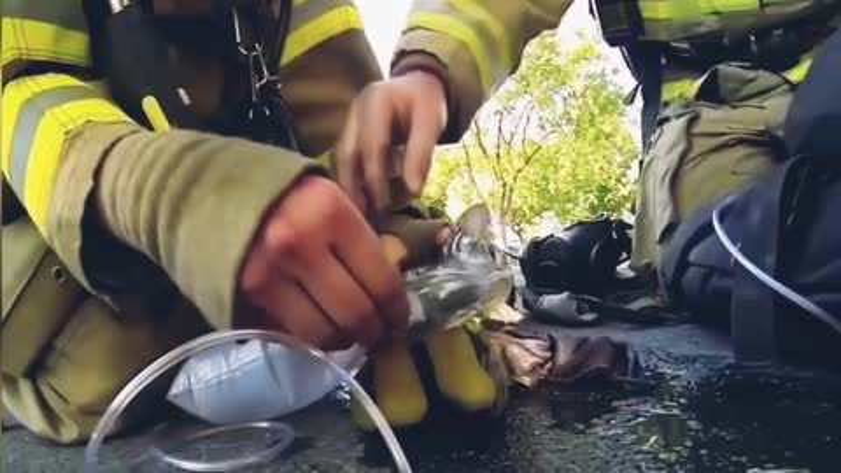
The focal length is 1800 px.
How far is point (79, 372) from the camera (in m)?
2.100
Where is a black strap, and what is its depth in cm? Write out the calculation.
Location: (747, 282)
Endpoints: (750, 363), (761, 186)
Size in the image = √((761 - 750)² + (363 - 186)²) = 177 px
Real size ≈ 22.0 cm
Depth = focal length · real size / size in the image = 1800 · 22.0 / 177 = 223.7 cm
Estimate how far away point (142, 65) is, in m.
1.945
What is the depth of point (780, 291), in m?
2.190
